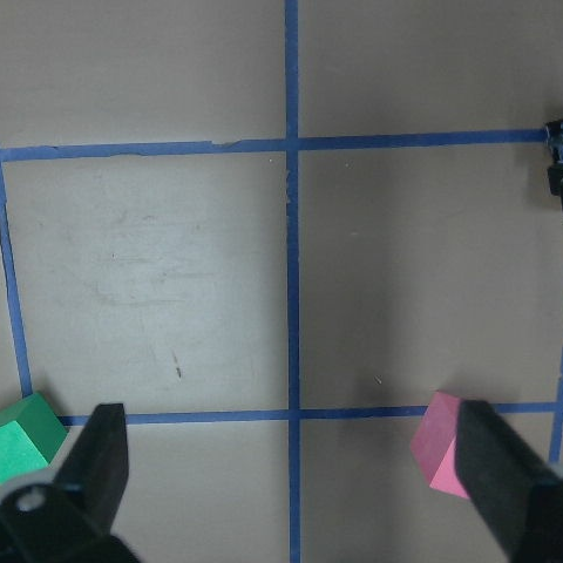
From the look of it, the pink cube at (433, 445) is 46.0 centimeters from the camera.
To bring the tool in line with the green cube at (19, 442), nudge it left.
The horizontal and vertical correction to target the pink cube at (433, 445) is 13.5 centimeters to the right and 15.9 centimeters down.
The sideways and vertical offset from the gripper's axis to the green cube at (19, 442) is 20.8 centimeters to the left and 15.3 centimeters down.
